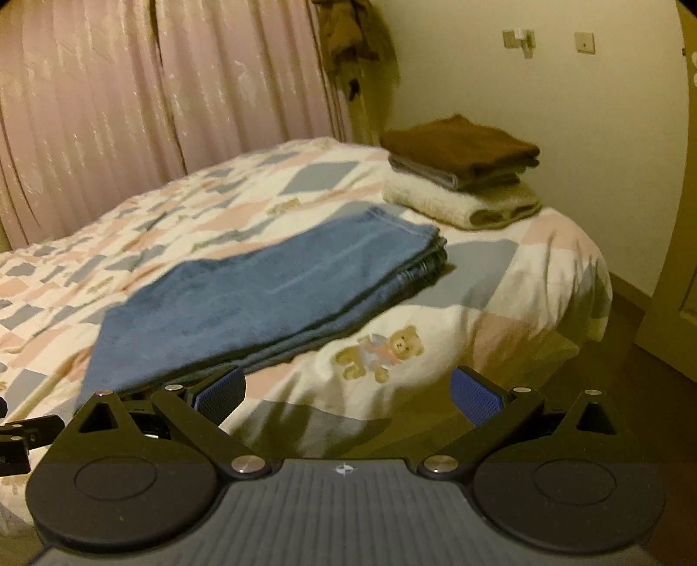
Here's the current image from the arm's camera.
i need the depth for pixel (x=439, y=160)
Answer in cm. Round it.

about 47 cm

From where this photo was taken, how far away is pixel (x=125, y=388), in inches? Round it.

about 10 in

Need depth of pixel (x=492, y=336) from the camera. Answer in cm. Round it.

about 32 cm

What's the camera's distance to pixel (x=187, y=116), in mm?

about 1630 mm

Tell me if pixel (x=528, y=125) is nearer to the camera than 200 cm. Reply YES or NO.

YES

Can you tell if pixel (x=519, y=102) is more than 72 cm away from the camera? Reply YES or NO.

YES

